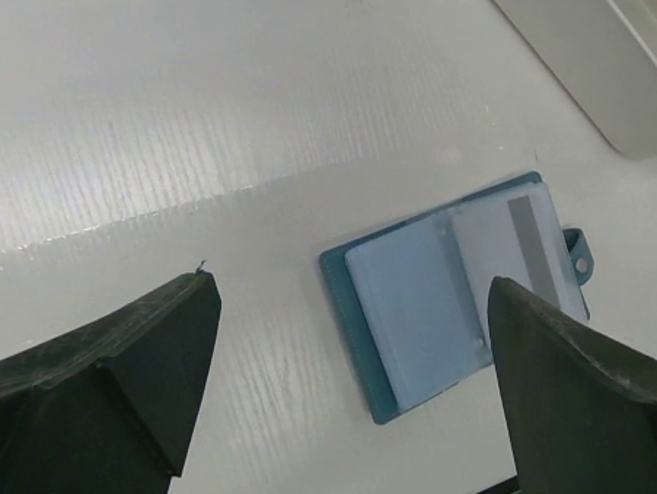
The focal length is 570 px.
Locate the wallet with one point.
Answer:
(407, 318)

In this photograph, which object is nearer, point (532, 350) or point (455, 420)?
point (532, 350)

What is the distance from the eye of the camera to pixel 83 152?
0.304 metres

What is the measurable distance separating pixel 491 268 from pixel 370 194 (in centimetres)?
8.6

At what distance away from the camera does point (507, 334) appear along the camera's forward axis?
125 millimetres

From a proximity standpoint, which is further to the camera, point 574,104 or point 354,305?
point 574,104

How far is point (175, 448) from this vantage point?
0.123 m

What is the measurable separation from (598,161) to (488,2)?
127 mm

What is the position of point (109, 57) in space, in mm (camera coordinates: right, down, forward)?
(-116, -101, 307)

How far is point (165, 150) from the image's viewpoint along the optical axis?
31.2cm

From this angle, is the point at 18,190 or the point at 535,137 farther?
the point at 535,137

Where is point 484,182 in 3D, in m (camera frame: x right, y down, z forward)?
(0.097, -0.040, 0.349)

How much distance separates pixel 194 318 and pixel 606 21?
271 mm

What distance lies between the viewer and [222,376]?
31.8 centimetres

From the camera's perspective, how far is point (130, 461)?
0.101 metres

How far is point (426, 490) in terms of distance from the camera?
0.342 m

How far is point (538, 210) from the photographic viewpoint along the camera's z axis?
0.346m

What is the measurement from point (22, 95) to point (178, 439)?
9.65 inches
